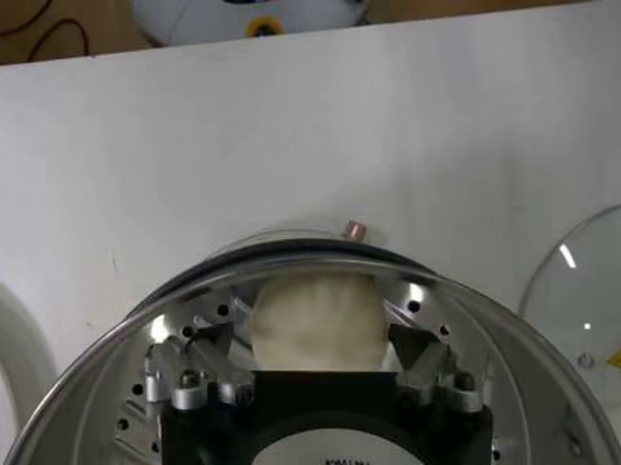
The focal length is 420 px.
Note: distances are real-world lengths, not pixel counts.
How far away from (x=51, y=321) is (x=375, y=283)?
1.013ft

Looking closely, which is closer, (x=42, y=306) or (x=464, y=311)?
(x=464, y=311)

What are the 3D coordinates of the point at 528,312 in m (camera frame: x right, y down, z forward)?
(0.216, 0.080, 0.419)

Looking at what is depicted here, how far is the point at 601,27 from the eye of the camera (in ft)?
1.354

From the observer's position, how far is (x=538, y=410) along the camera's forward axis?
245 millimetres

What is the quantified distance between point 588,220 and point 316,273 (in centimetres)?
34.7

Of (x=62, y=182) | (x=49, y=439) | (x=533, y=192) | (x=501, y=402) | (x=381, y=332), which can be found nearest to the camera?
(x=49, y=439)

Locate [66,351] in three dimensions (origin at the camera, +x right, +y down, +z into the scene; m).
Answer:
(-0.229, 0.112, 0.375)

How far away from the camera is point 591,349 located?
0.428 m

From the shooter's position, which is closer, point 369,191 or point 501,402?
point 501,402

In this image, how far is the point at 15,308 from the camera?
0.367 meters

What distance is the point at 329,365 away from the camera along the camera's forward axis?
203 mm

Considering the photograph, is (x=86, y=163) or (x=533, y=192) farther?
(x=533, y=192)

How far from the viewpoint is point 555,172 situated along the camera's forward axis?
0.416m

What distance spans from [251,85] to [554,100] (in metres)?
0.294

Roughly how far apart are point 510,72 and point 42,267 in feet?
1.568

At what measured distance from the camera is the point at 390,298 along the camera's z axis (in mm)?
249

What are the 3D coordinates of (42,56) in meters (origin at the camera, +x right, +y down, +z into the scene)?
(-0.629, -0.413, 0.937)

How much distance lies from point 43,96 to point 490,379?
0.426m

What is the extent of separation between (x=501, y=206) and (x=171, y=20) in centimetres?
76.0

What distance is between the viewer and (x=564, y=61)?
411 mm

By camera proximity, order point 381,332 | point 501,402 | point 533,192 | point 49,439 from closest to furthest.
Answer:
point 49,439, point 381,332, point 501,402, point 533,192

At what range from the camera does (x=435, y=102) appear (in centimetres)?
40.0
